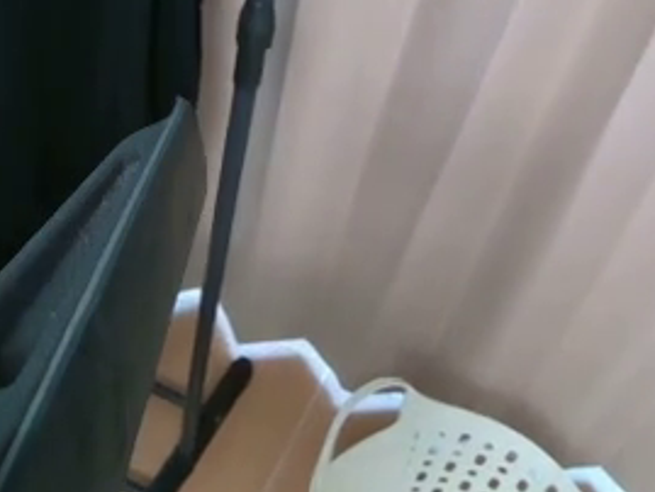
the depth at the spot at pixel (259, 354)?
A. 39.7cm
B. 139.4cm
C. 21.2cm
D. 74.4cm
B

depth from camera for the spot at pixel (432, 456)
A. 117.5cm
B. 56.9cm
A

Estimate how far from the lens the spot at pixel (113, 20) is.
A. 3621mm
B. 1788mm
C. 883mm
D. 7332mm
C

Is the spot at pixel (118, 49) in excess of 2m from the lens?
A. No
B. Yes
A

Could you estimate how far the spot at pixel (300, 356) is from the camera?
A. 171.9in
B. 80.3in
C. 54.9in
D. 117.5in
C

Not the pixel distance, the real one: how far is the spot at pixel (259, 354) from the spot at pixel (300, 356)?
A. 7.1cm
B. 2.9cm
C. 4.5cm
A

